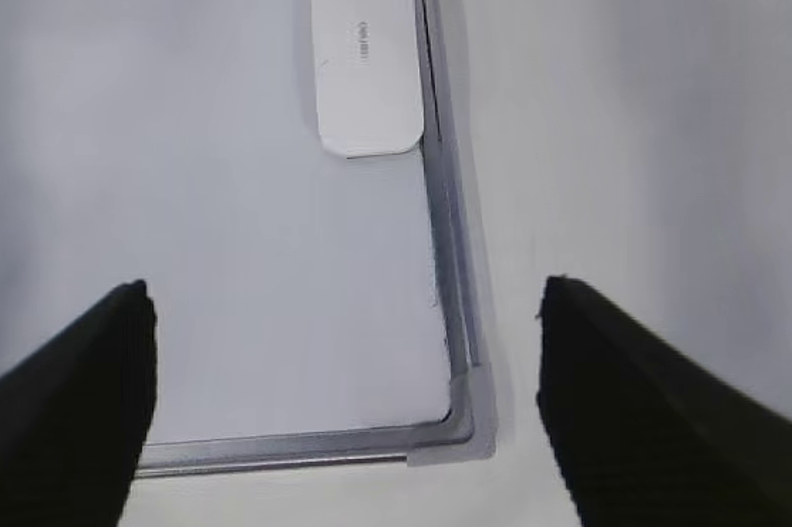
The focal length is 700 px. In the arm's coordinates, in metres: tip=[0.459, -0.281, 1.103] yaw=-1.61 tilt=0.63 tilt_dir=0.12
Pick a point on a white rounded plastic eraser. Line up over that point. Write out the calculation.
White rounded plastic eraser: at (364, 17)
Spot straight below the gripper: (391, 316)
Gap right in the image ≈ -0.011 m
Gap up in the image ≈ 0.176 m
Image right, in the arm's axes = (cos(yaw), sin(yaw)) = (cos(-1.61), sin(-1.61)) = (-0.039, -0.999)
Image up, in the arm's axes = (-sin(yaw), cos(yaw)) = (0.999, -0.039)
Move = gap right · image right + gap up · image up = -0.011 · (-0.039, -0.999) + 0.176 · (0.999, -0.039) = (0.176, 0.004) m
New position = tip + move = (0.459, -0.281) + (0.176, 0.004) = (0.635, -0.277) m
Distance to move = √(0.176² + 0.004²) = 0.176 m
Lined up already (within 0.02 m)? 0.176 ≥ 0.02, so no
